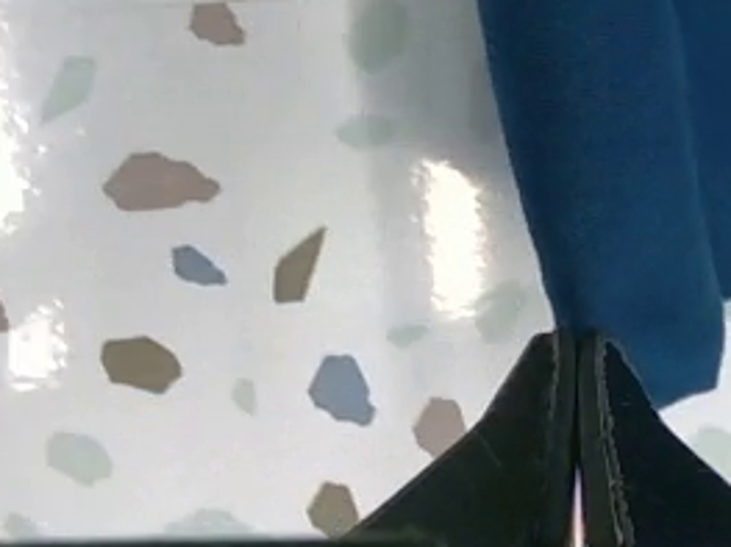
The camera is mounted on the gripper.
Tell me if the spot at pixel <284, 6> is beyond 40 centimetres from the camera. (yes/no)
no
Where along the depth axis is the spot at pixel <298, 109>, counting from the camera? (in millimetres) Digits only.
223
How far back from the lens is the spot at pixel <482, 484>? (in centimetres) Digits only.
9.3
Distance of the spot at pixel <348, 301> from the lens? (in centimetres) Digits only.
24.0
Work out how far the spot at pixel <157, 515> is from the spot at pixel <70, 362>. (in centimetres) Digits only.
4.1
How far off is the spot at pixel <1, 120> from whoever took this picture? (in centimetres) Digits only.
22.0
